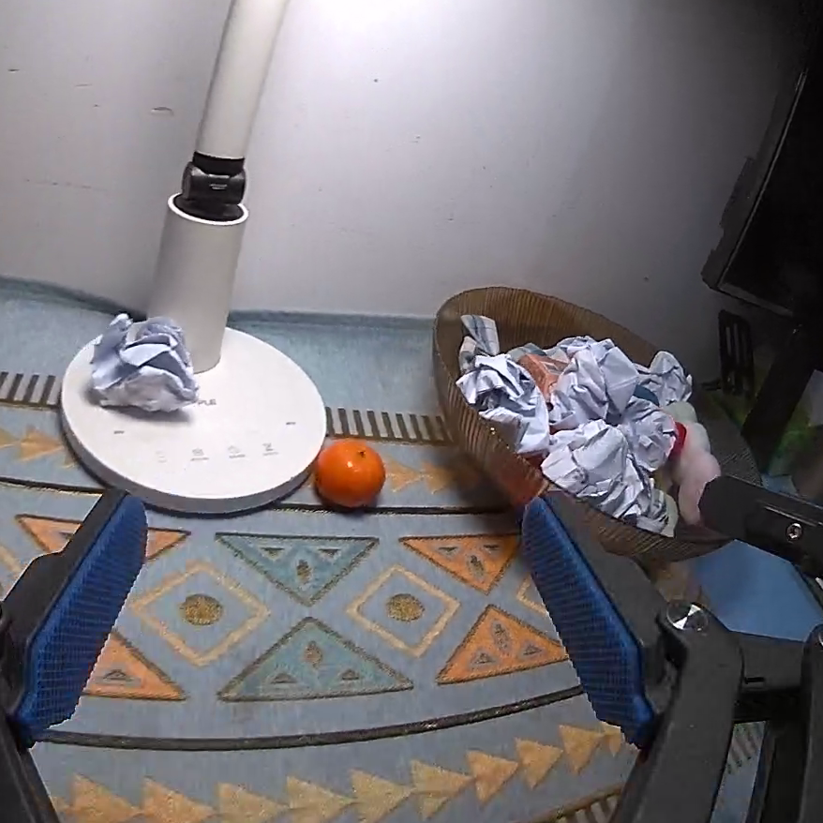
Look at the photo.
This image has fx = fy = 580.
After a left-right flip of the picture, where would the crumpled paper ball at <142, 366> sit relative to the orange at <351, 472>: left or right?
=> Right
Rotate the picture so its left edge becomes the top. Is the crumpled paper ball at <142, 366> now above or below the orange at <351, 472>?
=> Above
